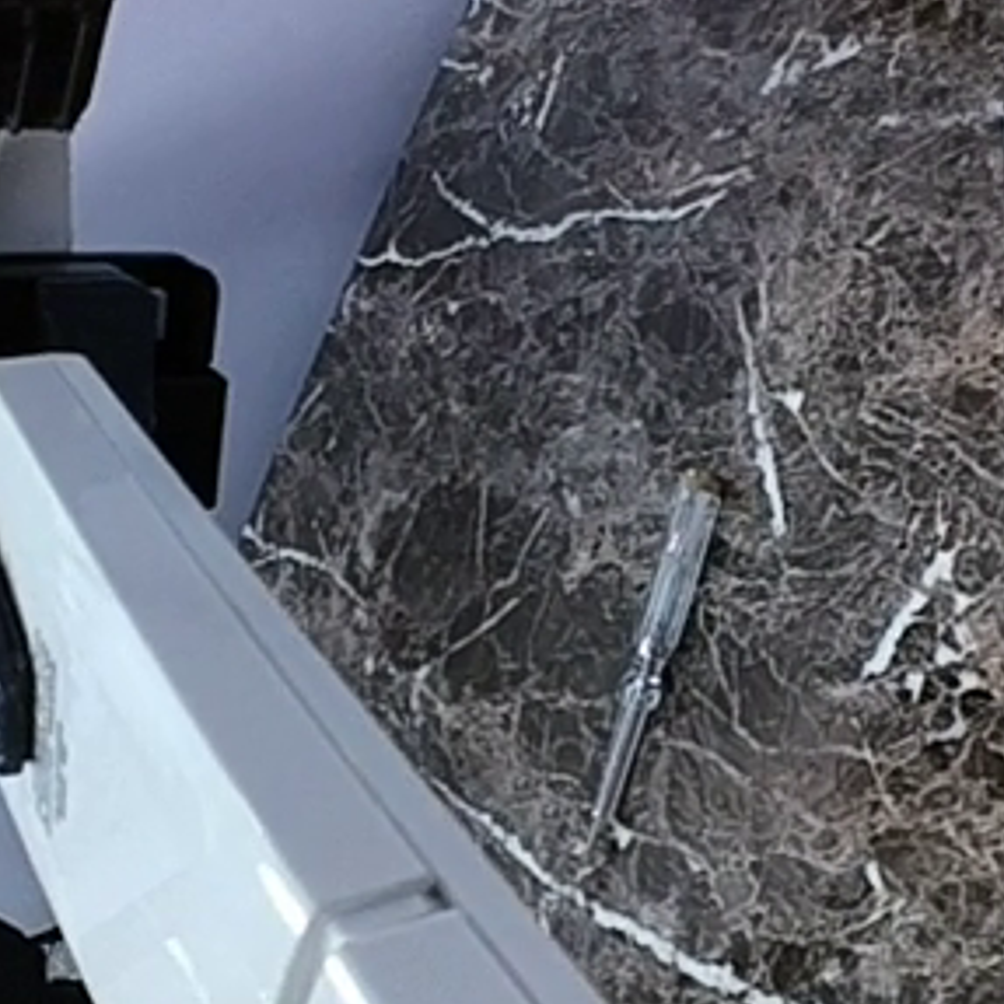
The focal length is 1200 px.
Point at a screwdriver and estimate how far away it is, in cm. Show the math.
Position in the image: (694, 508)
Opposite edges: (606, 827), (705, 473)
Span in pixels = √((705 − 606)² + (827 − 473)²) = 368 px
Actual span ≈ 11.2 cm
Depth = focal length × actual span ÷ span in pixels = 1200 × 11.2 ÷ 368 = 36.5 cm
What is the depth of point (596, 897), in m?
0.36
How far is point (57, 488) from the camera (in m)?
0.12
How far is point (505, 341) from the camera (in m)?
0.48
